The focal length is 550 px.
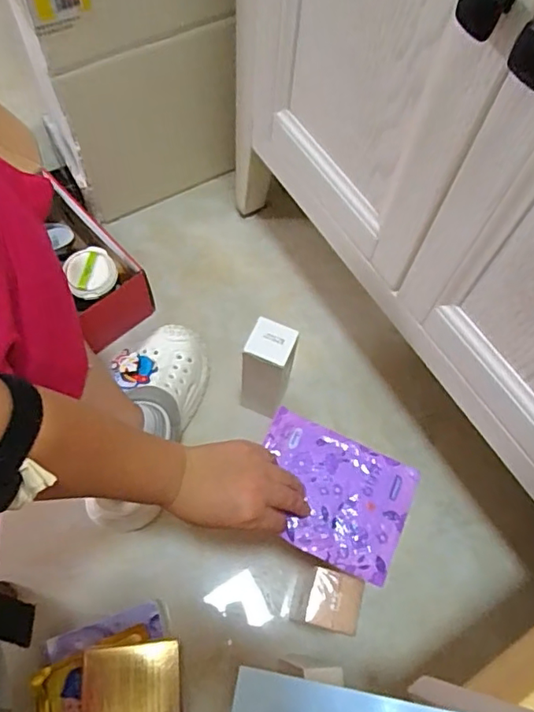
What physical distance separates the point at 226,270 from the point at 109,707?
1.857 ft

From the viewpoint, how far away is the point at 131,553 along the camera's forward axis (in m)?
0.666

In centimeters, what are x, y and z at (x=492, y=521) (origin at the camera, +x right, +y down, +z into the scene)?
(29.2, 21.4, 71.4)

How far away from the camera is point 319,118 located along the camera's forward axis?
1.926ft

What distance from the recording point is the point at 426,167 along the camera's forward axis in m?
0.458

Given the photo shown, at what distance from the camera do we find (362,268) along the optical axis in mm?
621

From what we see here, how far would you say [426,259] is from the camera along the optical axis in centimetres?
51.8

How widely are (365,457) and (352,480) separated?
0.089 feet

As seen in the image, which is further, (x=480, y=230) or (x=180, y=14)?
(x=180, y=14)

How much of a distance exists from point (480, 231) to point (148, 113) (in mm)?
526

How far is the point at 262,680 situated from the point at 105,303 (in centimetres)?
57.5

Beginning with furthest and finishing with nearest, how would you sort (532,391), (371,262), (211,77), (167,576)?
1. (211,77)
2. (167,576)
3. (371,262)
4. (532,391)

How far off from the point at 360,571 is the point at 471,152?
0.376 m

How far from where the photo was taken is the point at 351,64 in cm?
49.6

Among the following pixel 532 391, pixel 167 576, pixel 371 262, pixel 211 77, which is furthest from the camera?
pixel 211 77

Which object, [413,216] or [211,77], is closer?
[413,216]

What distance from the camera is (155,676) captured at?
0.542 metres

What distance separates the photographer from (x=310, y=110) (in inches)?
23.21

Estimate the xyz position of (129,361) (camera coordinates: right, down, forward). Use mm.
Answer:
(-173, 7, 694)

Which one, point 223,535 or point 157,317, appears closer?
point 223,535

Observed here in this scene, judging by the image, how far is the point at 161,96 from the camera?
0.750m

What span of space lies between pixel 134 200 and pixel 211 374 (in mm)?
340

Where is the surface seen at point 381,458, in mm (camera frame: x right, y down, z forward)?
(117, 105, 563)
